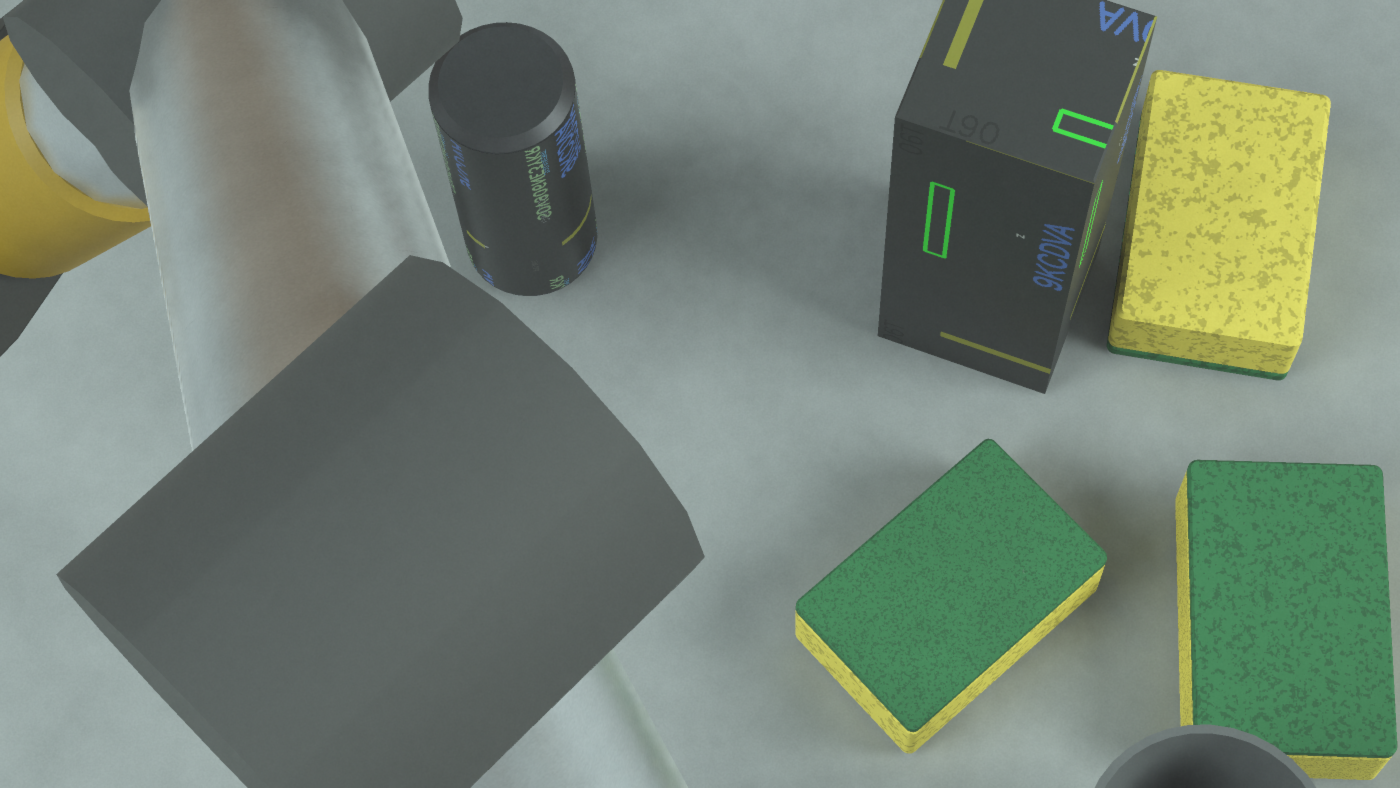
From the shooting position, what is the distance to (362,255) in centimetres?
53.5

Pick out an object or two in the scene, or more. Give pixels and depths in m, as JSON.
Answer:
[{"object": "box", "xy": [1007, 178], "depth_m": 0.927}]

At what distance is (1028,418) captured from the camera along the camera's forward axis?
3.533 feet

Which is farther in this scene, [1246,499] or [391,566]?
[1246,499]

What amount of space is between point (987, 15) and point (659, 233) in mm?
223

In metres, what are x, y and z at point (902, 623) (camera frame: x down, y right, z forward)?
(0.084, 0.074, 1.008)

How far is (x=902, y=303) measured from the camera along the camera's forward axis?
1053 millimetres

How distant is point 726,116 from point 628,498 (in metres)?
0.674

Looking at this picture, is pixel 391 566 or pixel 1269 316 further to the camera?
pixel 1269 316

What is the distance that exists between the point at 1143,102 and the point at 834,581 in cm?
25.6

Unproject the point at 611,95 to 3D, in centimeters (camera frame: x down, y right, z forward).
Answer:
(-12.3, -3.6, 113.5)

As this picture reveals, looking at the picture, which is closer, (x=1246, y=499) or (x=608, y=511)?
(x=608, y=511)

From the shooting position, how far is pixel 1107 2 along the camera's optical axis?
3.053 feet

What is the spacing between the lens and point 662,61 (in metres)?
1.140

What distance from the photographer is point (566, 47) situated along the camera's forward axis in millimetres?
1144

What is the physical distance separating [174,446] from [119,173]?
0.379 metres

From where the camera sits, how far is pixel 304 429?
18.36 inches

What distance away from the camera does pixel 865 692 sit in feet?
3.319
